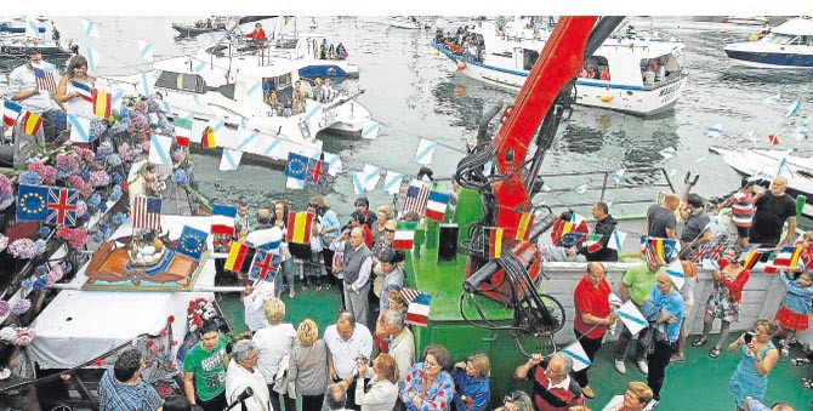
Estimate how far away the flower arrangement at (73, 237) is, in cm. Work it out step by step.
Endpoints: (56, 234), (87, 234)
Actual size: about 32.6 cm
Apparent size = 87 - 56 = 31 px
Focal length: about 670 px
Depth = focal length * actual size / apparent size = 670 * 32.6 / 31 = 704.6 cm
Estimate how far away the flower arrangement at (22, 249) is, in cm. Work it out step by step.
Endpoints: (7, 249), (37, 249)
Actual size: about 26.7 cm
Apparent size = 37 - 7 = 30 px
Depth = focal length * actual size / apparent size = 670 * 26.7 / 30 = 596.3 cm
